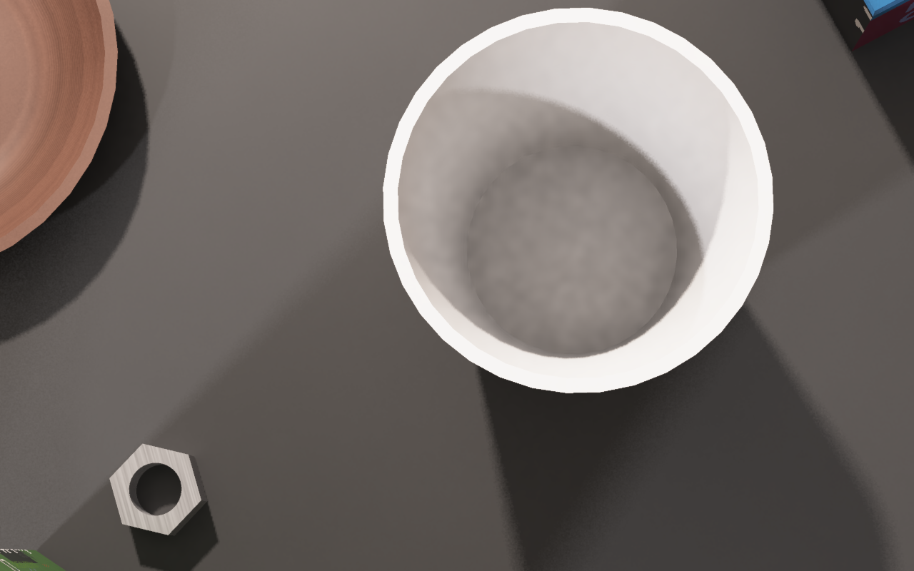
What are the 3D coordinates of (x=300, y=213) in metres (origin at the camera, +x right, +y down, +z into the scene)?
(-0.038, -0.017, 0.565)

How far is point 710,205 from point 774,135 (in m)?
0.051

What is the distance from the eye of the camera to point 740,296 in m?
0.477

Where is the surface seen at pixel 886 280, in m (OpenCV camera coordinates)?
(0.102, -0.001, 0.559)

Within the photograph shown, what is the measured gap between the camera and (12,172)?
56.3 centimetres

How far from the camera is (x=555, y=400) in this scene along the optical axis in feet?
1.831

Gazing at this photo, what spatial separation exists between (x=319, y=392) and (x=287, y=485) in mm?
23

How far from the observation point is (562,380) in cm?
47.7

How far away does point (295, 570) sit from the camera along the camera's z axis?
21.86 inches

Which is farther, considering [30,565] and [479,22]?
[479,22]

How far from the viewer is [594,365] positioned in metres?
0.512

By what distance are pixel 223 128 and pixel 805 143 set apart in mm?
140

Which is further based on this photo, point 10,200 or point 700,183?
point 10,200

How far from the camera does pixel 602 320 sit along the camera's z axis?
55.6 centimetres

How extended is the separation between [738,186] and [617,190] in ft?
0.222

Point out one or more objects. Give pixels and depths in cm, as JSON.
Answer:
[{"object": "nut", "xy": [130, 480], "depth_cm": 54.9}]

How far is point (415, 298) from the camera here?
0.480 meters
